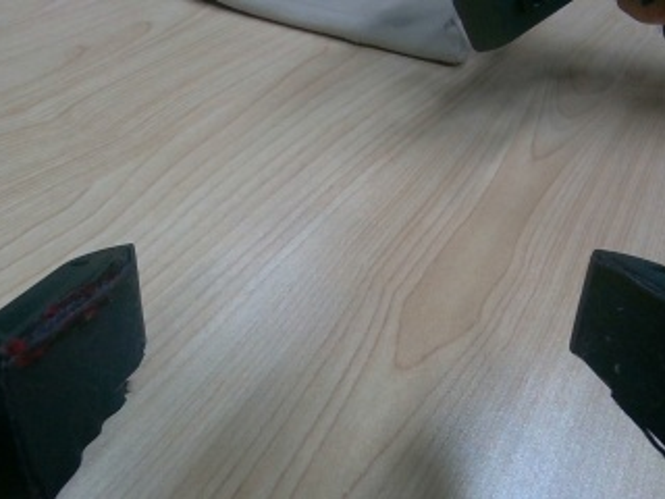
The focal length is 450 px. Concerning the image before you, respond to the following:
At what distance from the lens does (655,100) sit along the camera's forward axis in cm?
25.7

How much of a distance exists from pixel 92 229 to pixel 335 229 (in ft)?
0.283

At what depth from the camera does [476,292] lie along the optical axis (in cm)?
15.5

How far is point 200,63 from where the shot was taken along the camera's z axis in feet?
0.770

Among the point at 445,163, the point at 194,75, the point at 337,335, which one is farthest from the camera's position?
the point at 194,75

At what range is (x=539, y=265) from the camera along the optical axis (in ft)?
0.546

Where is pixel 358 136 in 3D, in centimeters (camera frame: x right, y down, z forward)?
(1.2, -5.2, 20.6)

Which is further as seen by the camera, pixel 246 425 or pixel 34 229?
pixel 34 229

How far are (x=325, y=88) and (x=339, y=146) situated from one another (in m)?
0.048

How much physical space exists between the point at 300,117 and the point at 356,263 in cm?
8.9

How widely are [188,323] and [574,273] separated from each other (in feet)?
0.444

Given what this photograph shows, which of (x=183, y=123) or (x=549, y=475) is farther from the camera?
(x=183, y=123)

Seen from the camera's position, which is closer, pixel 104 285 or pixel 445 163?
pixel 104 285

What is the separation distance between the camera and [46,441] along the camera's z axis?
0.060 m

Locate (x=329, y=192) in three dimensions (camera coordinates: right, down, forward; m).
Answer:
(-0.001, -0.023, 0.180)

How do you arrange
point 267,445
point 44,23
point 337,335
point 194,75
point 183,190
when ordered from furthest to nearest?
point 44,23 → point 194,75 → point 183,190 → point 337,335 → point 267,445

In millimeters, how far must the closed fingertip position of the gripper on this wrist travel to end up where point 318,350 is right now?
32

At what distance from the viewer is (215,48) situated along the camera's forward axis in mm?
246

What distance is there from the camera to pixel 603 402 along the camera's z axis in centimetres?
13.3

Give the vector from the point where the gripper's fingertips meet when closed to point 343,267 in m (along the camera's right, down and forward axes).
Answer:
(-0.002, -0.001, 0.042)

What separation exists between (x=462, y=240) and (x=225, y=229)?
0.287 ft

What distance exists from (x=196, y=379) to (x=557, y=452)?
0.329 feet

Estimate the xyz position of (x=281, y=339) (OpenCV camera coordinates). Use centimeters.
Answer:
(-1.5, 2.7, 13.5)

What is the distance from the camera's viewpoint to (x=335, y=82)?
0.773 feet

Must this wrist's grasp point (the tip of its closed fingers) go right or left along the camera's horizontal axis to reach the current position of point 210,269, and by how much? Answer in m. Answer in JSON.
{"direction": "left", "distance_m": 0.046}

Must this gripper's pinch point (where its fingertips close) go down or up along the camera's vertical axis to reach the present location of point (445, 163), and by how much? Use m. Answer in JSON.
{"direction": "up", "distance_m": 0.045}

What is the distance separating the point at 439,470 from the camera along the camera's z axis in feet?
0.380
